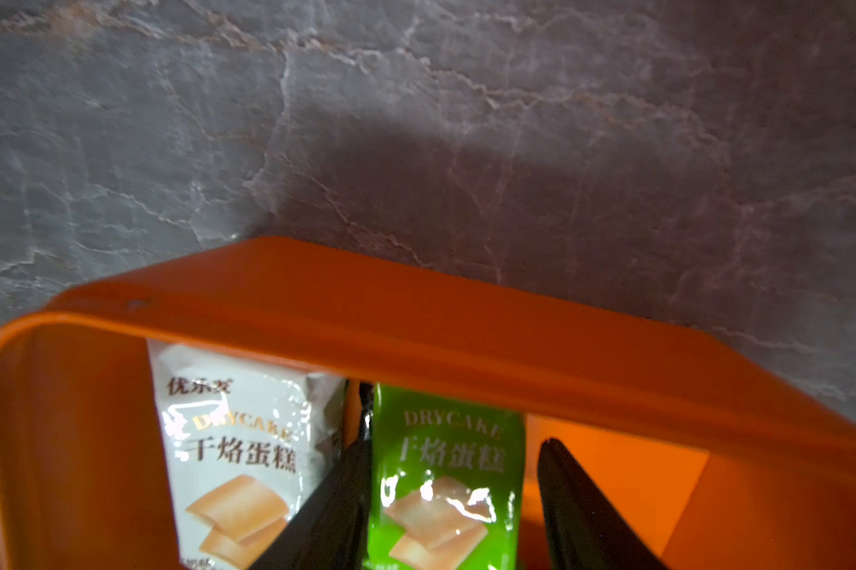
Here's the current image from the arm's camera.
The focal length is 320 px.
Which ways, and how much each, should the gripper shift so its fingertips land on the orange storage box near 744,479 (centimetres)? No need to be exact.
right: 10 cm / down: 1 cm / forward: 0 cm

from the fingertips, is the green packet near 445,446 under 3 cm away
Return a boolean.
true

Which way and how far, horizontally and vertically, to line the fingers up with the white packet near 249,418 (centimetres)? No need to be exact.
left: 6 cm / up: 2 cm

